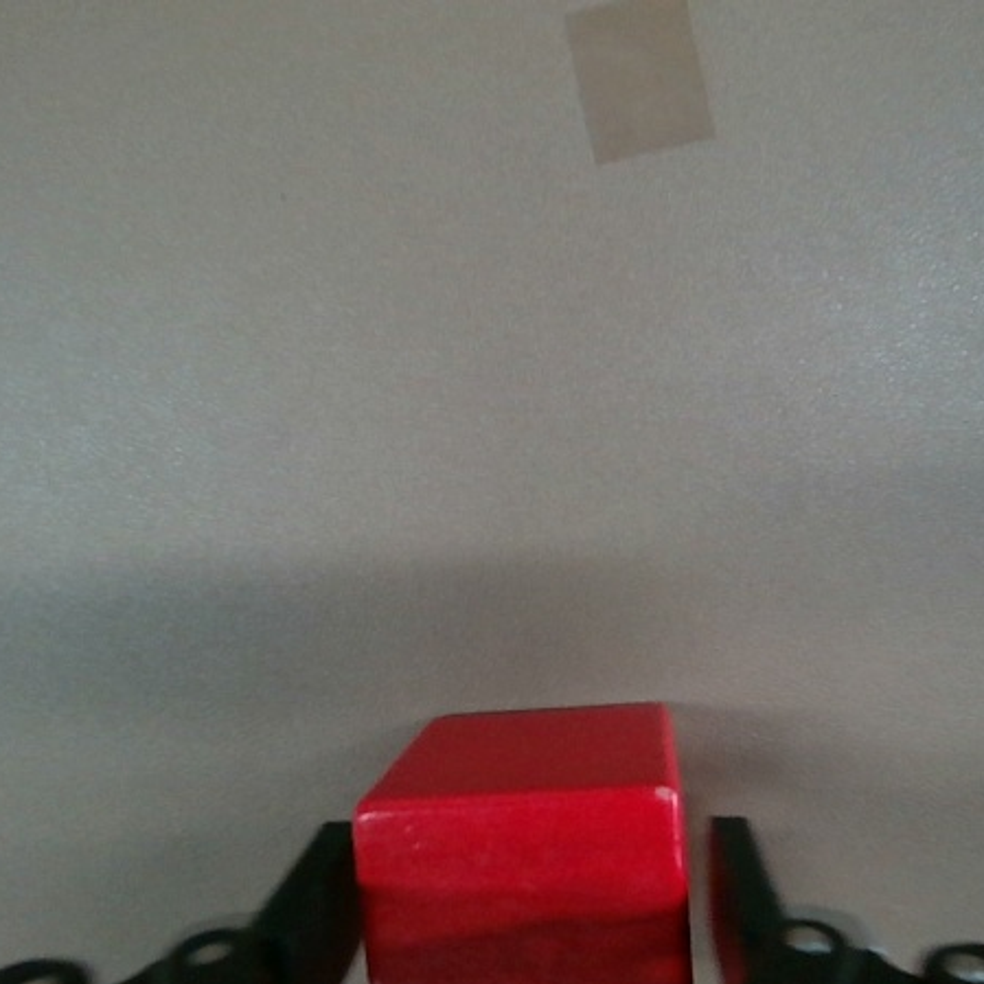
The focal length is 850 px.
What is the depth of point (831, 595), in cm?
16.8
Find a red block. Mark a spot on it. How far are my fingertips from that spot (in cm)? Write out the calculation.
Where the fingertips would meet: pixel (538, 856), depth ≈ 16.4 cm
Red block: pixel (524, 838), depth ≈ 12.8 cm
Forward = object depth - fingertip depth = 12.8 - 16.4 = -3.6 cm
Right of the fingertips ≈ 0.0 cm
Down from the fingertips ≈ -1.6 cm
Distance = √(forward² + right² + down²) = √((-3.6)² + 0.0² + (-1.6)²) = 3.9 cm
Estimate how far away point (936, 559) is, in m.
0.166
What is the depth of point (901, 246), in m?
0.163
